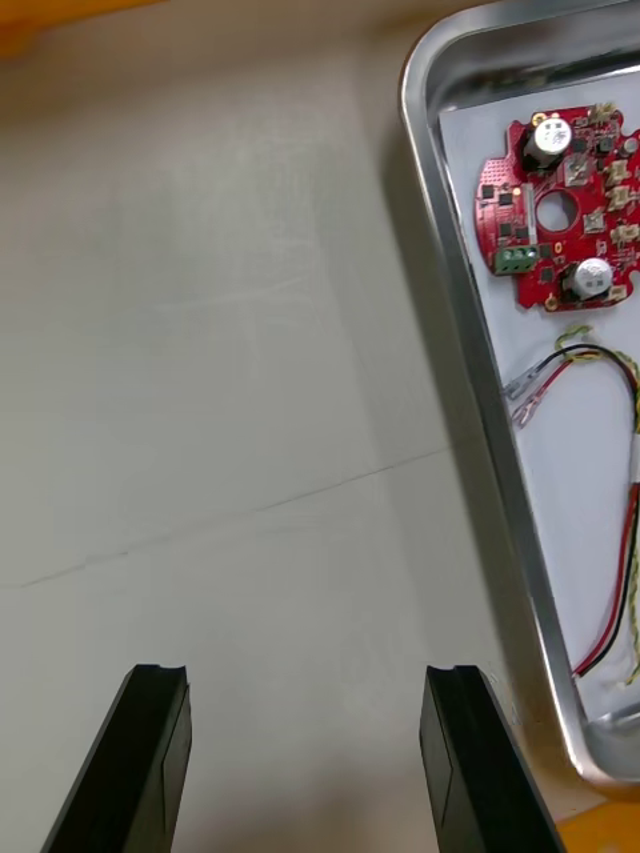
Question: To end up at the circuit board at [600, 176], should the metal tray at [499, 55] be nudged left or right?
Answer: right

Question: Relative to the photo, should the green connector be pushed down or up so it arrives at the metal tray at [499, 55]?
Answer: up

